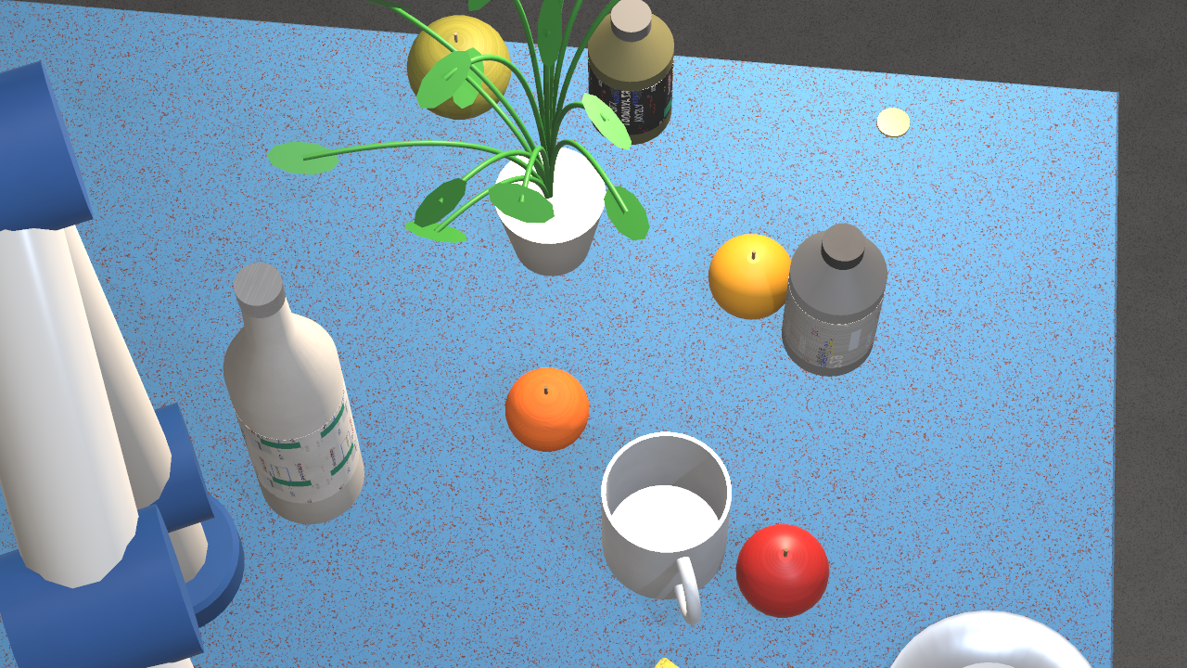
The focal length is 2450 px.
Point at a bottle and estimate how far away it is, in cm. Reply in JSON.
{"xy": [633, 69], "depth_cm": 181.6}
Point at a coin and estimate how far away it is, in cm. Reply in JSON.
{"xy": [893, 122], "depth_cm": 190.7}
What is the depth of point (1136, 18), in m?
3.009
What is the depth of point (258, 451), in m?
1.664
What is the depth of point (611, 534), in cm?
168.1
